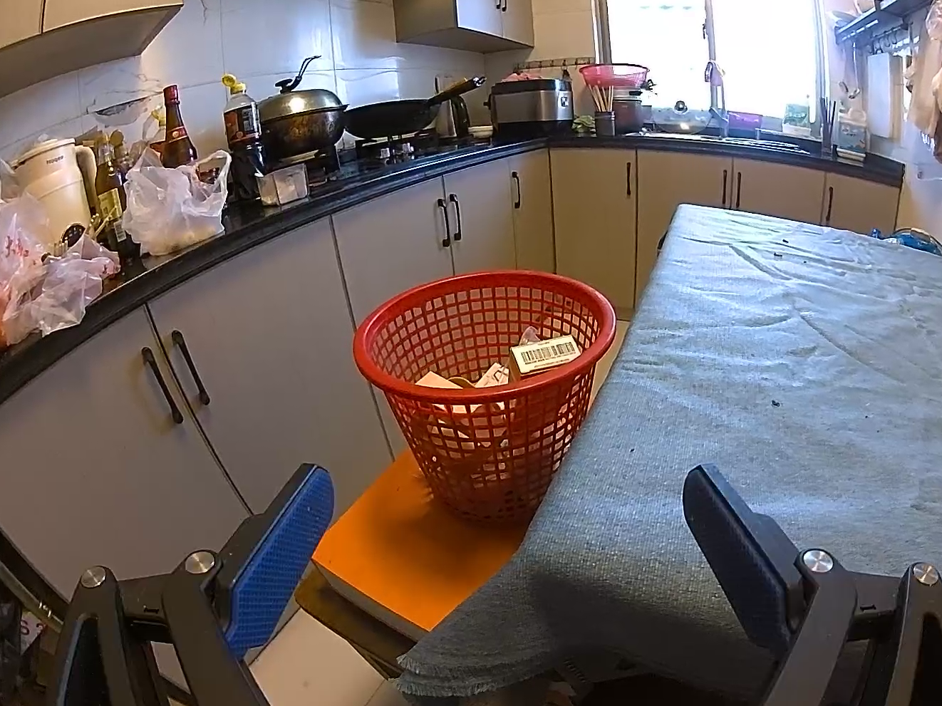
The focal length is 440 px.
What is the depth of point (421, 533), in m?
0.376
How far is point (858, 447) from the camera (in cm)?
18.6
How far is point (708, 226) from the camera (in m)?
0.579
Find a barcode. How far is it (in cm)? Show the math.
Location: (546, 353)
Endpoints: (524, 357), (575, 345)
Size in pixels = √((575 - 524)² + (357 - 345)²) = 52 px
True size ≈ 3.7 cm
Distance = focal length × true size / size in pixels = 440 × 3.7 / 52 = 31.3 cm
